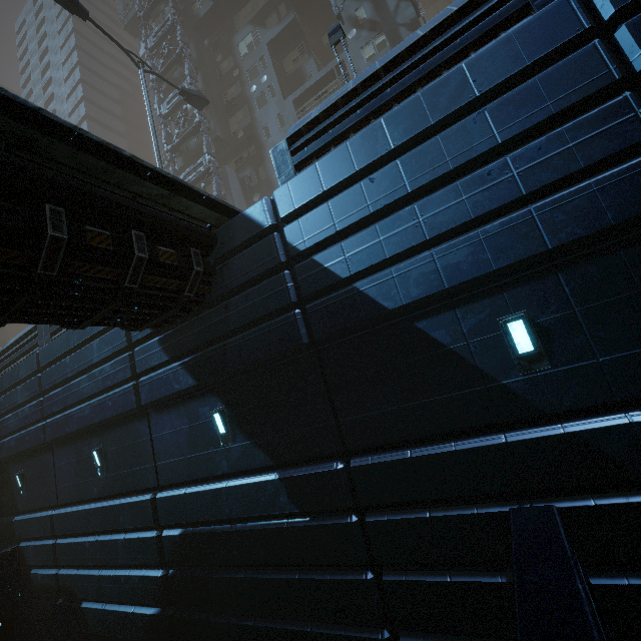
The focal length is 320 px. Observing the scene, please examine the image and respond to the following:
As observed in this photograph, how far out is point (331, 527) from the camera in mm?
6098

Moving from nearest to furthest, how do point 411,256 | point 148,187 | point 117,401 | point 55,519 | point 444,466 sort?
point 444,466, point 411,256, point 148,187, point 117,401, point 55,519

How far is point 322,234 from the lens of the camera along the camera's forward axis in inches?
259

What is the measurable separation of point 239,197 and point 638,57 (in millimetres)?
25589

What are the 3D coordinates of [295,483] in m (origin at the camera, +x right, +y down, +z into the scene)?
(-0.50, 3.32, 6.53)

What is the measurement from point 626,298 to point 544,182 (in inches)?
78.2

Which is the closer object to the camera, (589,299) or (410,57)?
(589,299)

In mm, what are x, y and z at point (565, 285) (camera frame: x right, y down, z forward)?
(3614, -510, 4730)

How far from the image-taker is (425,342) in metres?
5.66

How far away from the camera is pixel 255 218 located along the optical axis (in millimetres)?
7469

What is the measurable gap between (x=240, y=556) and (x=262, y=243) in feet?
23.0

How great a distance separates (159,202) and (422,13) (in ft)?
79.7

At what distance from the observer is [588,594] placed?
12.0 feet

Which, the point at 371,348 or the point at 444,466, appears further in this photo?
the point at 371,348

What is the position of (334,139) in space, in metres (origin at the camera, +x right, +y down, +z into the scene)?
(0.30, -4.03, 7.15)

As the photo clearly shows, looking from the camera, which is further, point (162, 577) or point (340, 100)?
point (162, 577)

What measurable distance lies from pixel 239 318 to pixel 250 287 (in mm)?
798

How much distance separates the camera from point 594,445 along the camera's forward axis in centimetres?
430

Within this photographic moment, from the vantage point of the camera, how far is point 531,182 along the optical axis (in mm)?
4832

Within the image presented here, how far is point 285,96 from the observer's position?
26.8m

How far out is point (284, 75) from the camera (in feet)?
90.8

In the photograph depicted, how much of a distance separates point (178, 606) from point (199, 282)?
8070 mm

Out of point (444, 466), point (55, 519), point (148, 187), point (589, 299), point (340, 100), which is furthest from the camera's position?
point (55, 519)
